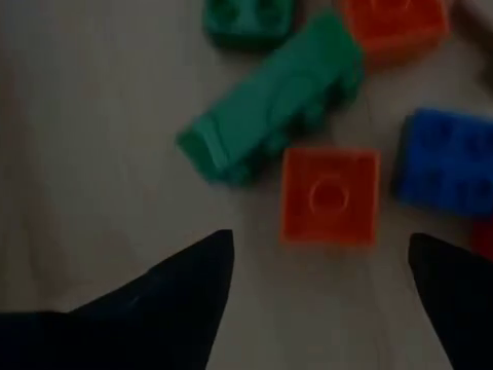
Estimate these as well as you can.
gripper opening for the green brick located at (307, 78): 0.028 m.
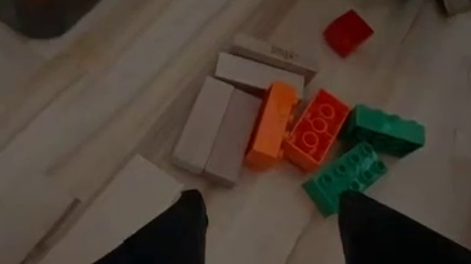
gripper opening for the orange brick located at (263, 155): 0.022 m.
